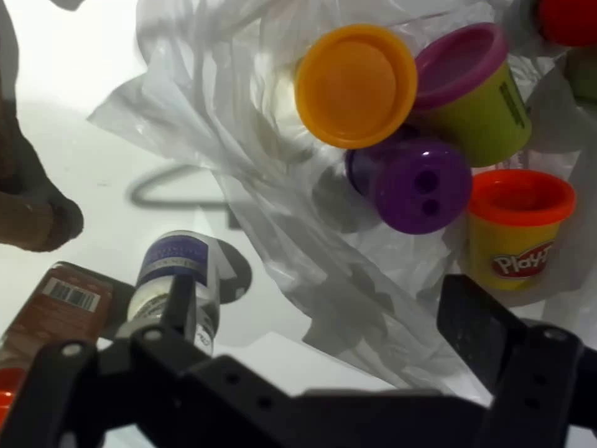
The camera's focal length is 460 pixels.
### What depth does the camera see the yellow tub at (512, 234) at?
About 23.2 cm

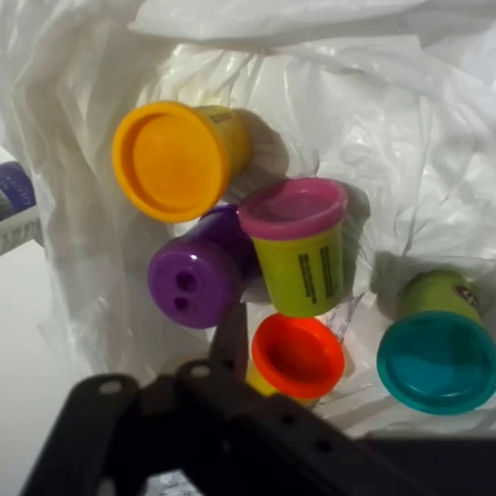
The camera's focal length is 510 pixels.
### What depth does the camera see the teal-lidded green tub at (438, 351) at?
About 21.5 cm

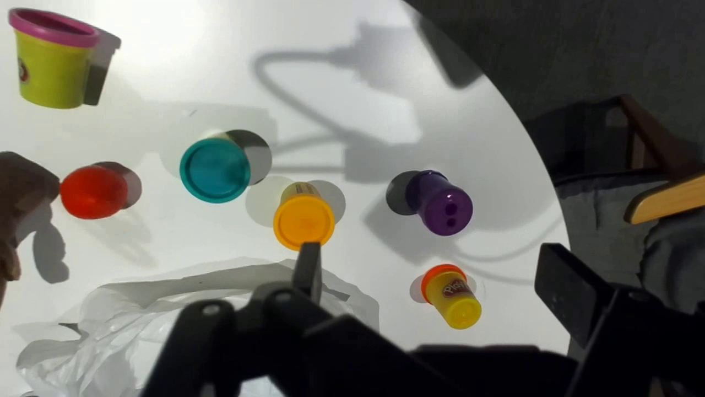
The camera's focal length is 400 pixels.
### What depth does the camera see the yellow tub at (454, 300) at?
About 39.8 cm

